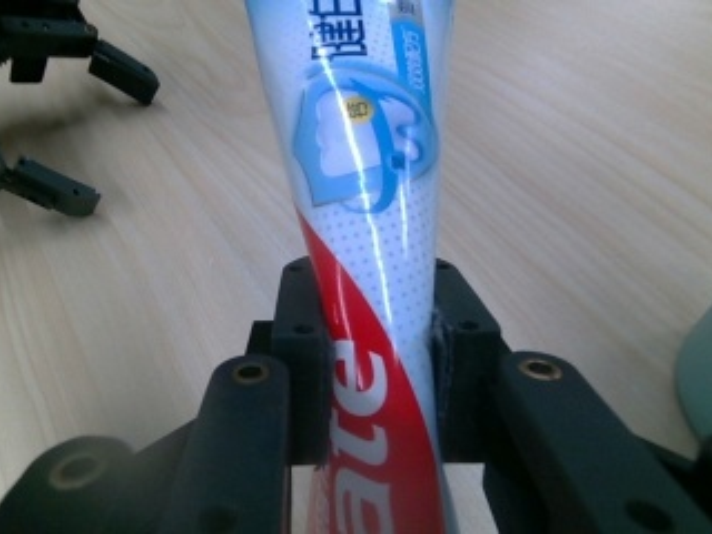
Q1. Report the depth value at the spot at <515, 477>.
A1. 2.8 in.

Q2. Depth of the spot at <397, 321> from the viewer?
A2. 3.2 in.

Q3. What is the distance between the spot at <635, 370> and the spot at <272, 245>, measured point to point?
A3. 6.3 in.

Q4. Please report the distance between the lens and the spot at <624, 156>.
A4. 9.5 in.

Q5. Could you tell me how far apart the spot at <417, 432> and the spot at <397, 321> really are?
A5. 0.7 in.

Q6. what is distance of the spot at <248, 188> to the camera
A6. 10.0 in.

Q7. How far from the camera would you say the spot at <635, 370> is?
A7. 7.4 in.

